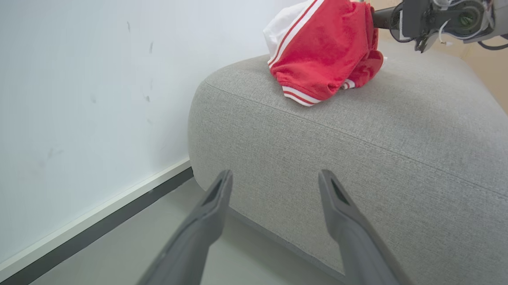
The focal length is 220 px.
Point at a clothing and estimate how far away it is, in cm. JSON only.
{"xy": [321, 33], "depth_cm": 28.2}
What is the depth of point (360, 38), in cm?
27.9
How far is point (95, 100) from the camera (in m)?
0.350
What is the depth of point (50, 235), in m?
0.358
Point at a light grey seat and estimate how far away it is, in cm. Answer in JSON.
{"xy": [417, 140], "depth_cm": 25.7}
